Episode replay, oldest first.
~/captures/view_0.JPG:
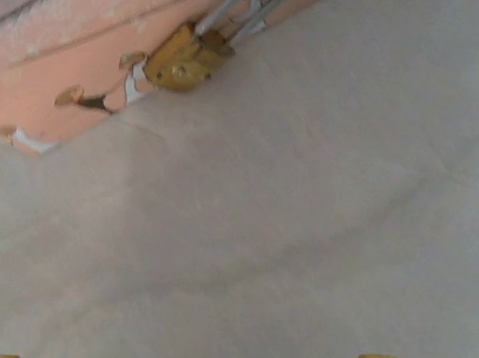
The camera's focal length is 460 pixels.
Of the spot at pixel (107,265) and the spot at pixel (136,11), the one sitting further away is the spot at pixel (107,265).
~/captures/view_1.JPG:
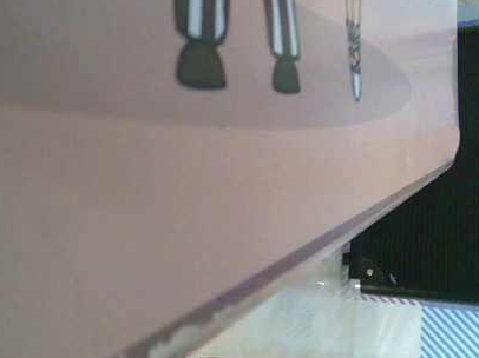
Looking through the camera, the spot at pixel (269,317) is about 0.314 metres away.
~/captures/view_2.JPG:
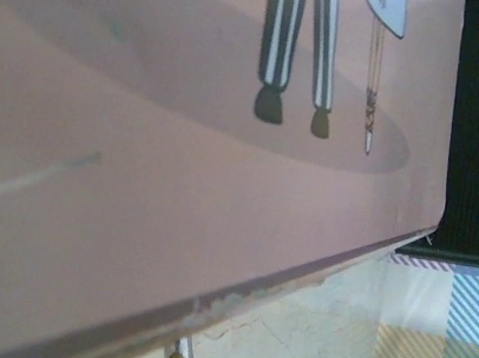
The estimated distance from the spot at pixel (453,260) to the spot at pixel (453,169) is 0.094 metres.
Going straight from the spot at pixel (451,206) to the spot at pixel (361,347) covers 0.184 metres.
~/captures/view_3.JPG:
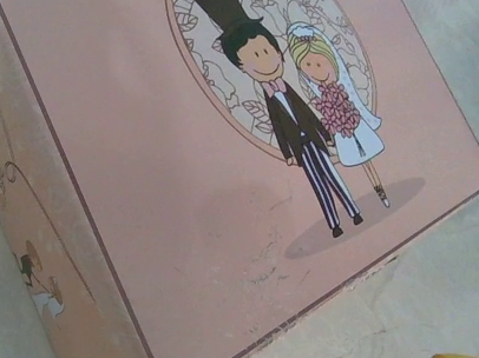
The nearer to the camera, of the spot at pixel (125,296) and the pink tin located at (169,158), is the spot at pixel (125,296).
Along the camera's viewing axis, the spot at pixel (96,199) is 0.129 metres out.
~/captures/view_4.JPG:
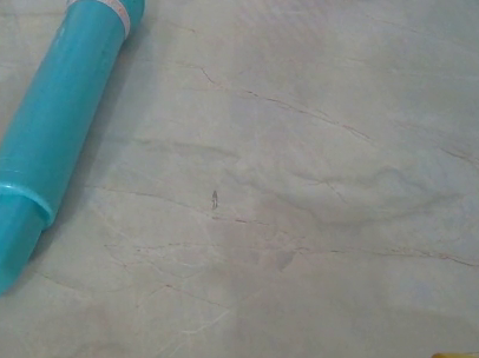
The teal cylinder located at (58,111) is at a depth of 0.196 metres.
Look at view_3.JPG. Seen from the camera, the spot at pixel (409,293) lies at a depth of 0.338 metres.
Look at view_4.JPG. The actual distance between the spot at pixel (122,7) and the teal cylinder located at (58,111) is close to 0.092 metres.
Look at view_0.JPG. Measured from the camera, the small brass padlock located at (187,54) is 0.173 metres away.
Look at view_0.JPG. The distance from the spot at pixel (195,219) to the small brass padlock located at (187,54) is 0.068 metres.
